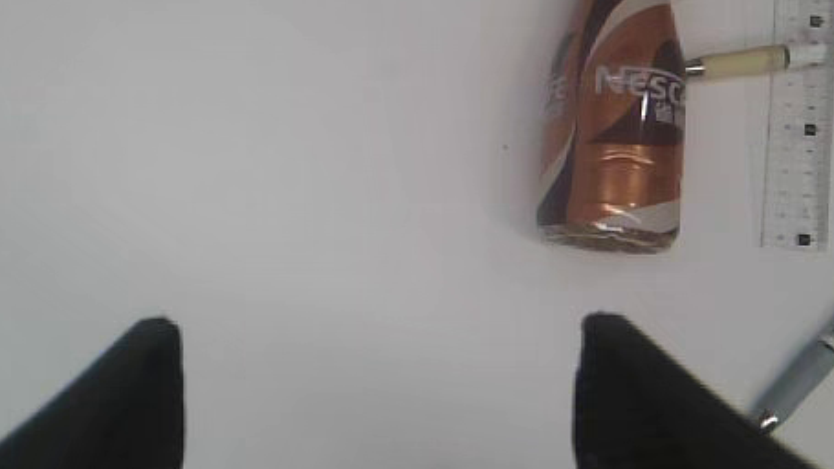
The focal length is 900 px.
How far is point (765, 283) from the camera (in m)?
0.401
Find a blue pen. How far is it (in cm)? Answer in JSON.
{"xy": [772, 407], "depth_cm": 38.5}
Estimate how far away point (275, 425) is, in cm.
38.8
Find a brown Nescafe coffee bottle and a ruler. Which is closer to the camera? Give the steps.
Brown Nescafe coffee bottle: at (613, 147), depth ≈ 35.5 cm
Ruler: at (796, 187), depth ≈ 40.8 cm
Compare the depths: 35.5 < 40.8
Answer: brown Nescafe coffee bottle
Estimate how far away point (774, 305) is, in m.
0.400
